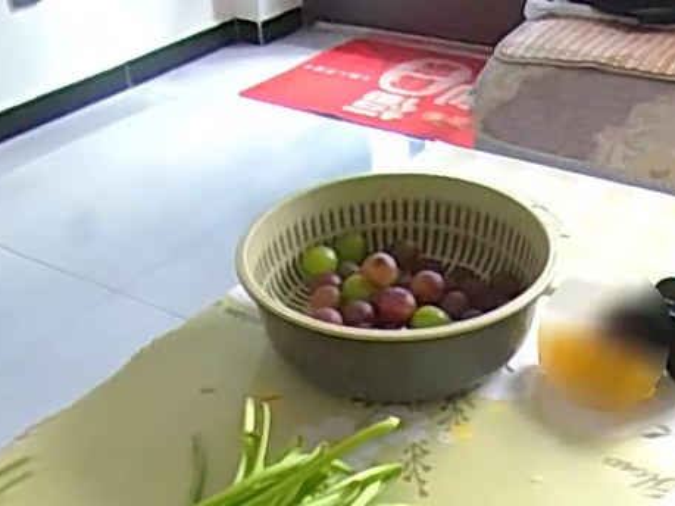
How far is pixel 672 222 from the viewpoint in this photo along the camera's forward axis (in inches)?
32.88

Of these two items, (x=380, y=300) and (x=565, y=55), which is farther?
(x=565, y=55)

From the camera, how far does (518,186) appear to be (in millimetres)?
860

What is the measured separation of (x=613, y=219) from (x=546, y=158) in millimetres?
526

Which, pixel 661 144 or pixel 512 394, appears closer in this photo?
pixel 512 394

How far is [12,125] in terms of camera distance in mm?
2321

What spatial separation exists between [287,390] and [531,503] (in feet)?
0.612

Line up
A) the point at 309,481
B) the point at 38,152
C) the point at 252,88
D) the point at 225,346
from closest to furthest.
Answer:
the point at 309,481
the point at 225,346
the point at 38,152
the point at 252,88

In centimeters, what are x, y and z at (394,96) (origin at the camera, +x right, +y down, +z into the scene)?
(16.2, -44.2, 253.3)

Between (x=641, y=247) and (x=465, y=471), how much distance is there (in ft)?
1.100

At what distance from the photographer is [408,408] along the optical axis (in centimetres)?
61.2

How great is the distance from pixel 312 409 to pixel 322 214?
18.6cm

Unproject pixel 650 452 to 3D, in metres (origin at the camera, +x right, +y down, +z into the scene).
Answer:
(0.195, 0.124, 0.554)

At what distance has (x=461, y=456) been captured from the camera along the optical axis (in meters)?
0.567

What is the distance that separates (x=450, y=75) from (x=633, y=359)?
2120mm

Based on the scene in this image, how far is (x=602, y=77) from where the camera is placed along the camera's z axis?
1325 mm

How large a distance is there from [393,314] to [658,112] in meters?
0.774

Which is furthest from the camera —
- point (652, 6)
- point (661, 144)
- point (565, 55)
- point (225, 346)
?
point (652, 6)

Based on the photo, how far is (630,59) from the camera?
4.344 feet

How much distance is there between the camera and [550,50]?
139.1cm

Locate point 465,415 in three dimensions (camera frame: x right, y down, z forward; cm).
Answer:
(8.6, 10.9, 59.8)

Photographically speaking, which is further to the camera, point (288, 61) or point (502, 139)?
point (288, 61)

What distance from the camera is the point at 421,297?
662 millimetres
